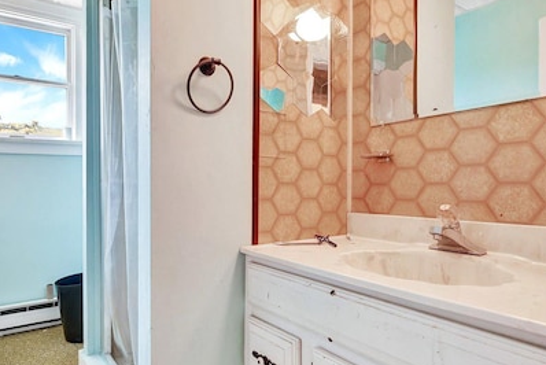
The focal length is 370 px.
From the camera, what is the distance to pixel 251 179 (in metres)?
1.31

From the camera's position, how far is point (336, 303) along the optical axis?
3.01 feet

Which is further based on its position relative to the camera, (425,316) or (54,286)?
(54,286)

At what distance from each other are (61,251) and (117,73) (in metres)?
1.56

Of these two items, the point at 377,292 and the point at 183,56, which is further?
the point at 183,56

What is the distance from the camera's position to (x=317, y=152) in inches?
58.7

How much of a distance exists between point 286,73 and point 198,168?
1.68ft

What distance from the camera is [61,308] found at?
2289 mm

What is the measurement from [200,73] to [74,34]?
7.42ft

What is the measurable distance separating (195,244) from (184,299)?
18 cm

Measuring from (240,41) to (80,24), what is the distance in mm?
2213

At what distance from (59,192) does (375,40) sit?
7.77 feet

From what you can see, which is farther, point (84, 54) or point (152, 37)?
point (84, 54)

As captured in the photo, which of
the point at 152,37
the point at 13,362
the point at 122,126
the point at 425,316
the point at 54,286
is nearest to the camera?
the point at 425,316

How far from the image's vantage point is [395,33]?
1469 millimetres

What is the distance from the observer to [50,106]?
9.15 ft

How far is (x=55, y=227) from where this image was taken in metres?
2.64

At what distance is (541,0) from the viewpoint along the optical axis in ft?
3.69

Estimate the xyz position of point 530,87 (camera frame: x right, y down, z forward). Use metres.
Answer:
(0.73, -0.27, 1.12)

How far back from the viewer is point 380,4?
1.51m

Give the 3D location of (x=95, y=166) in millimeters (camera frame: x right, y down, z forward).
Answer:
(-968, -82, 1994)

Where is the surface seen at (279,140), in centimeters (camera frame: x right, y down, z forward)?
(2, -15, 138)

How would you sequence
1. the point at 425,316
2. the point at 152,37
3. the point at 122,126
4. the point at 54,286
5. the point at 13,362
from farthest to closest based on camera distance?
the point at 54,286, the point at 13,362, the point at 122,126, the point at 152,37, the point at 425,316
